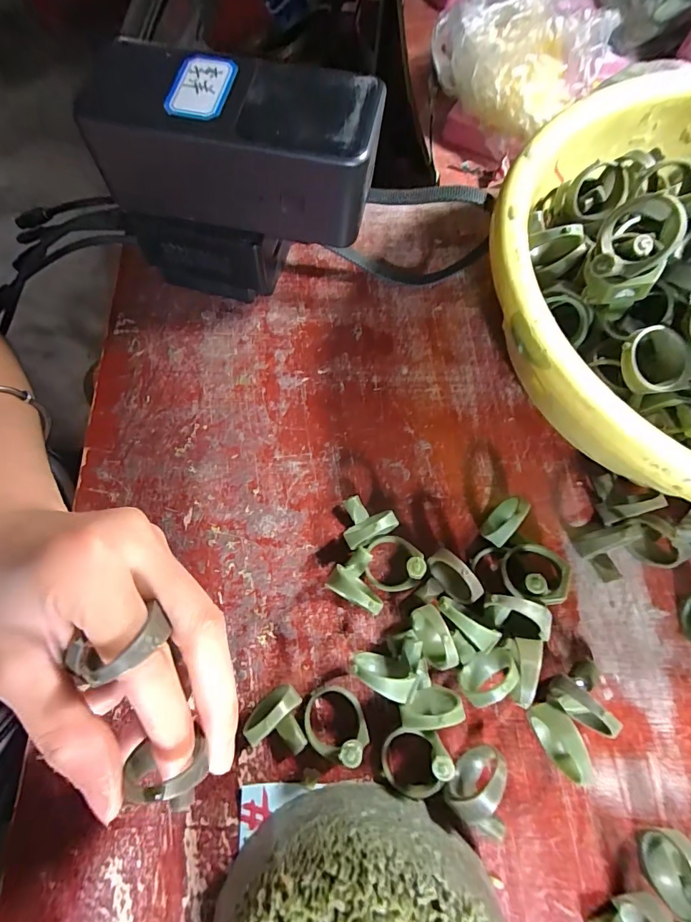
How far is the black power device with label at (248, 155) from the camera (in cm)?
20.1
